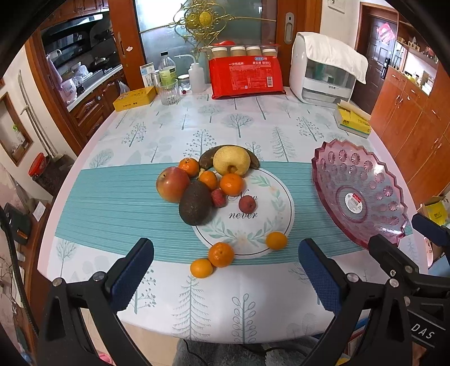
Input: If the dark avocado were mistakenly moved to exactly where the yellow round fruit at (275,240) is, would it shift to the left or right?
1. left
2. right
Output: 2.
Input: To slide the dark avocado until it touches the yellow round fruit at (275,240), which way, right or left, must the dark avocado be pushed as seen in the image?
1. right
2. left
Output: 1.
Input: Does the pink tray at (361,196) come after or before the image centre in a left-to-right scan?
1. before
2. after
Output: 2.
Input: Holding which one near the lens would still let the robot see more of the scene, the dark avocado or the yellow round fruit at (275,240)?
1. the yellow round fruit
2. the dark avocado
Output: 1.
